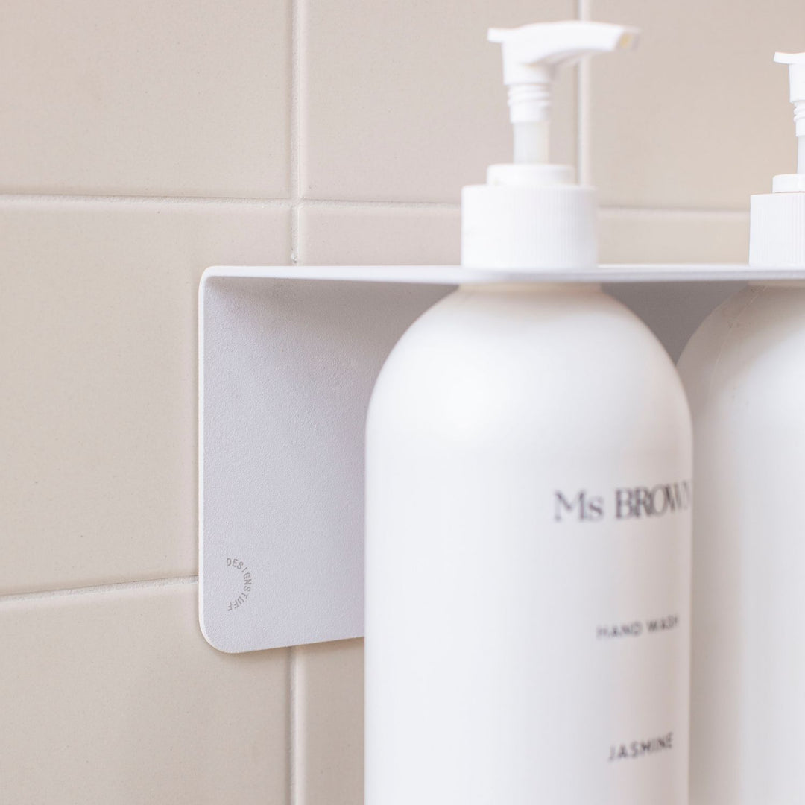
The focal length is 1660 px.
Operator: Now find how far the white plastic pump @ (531, 184) is from the pump nozzle @ (542, 68).
Robot: about 2.8 cm
Operator: For this image, determine the depth of the white plastic pump @ (531, 184).
Robot: about 38.3 cm
Operator: What's the overall length of the white plastic pump @ (531, 184)?
Robot: about 5.7 cm
